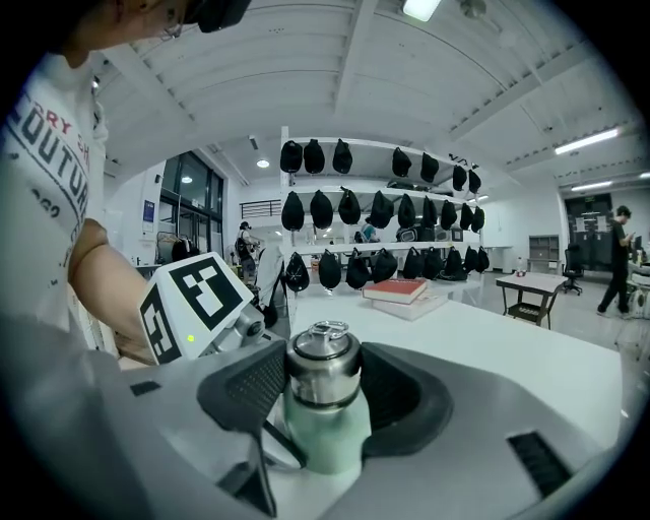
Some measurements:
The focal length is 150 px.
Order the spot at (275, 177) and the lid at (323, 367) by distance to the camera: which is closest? lid at (323, 367)
